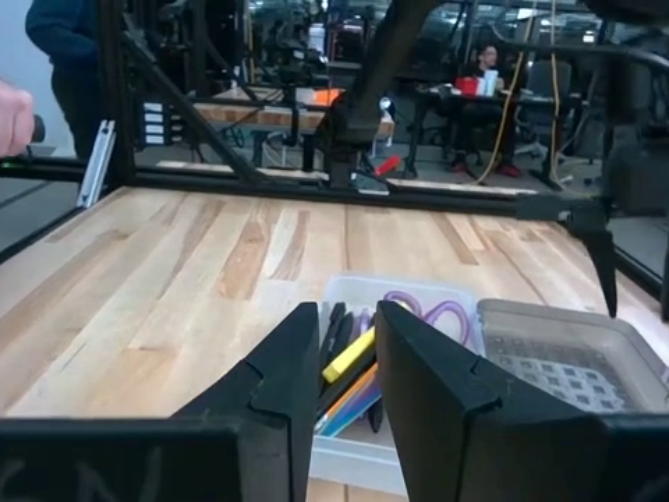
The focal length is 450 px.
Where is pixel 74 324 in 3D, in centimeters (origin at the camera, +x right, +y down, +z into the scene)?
(-23.1, 6.5, 39.1)

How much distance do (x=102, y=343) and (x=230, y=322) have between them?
0.356 feet

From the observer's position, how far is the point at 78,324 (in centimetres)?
39.2

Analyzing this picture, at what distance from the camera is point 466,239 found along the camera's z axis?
65.3 cm

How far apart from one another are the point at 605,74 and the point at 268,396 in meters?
0.38

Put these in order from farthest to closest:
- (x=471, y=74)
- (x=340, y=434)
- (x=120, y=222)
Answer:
(x=471, y=74) → (x=120, y=222) → (x=340, y=434)

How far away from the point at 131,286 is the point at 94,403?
0.17m

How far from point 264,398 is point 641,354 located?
411mm

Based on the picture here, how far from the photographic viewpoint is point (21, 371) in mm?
330

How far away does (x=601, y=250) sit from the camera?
356 mm

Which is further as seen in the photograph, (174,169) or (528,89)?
(528,89)

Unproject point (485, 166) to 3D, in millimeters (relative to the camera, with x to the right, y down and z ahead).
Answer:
(1180, -660, 3586)

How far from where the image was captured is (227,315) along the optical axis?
423 millimetres

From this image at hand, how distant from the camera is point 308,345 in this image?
8.1 cm

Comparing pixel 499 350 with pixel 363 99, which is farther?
pixel 363 99

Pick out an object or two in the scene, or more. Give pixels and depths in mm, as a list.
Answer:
- box (416, 290): 424 mm

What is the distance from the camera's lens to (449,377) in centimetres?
7.1

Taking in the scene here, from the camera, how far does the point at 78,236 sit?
0.57 m
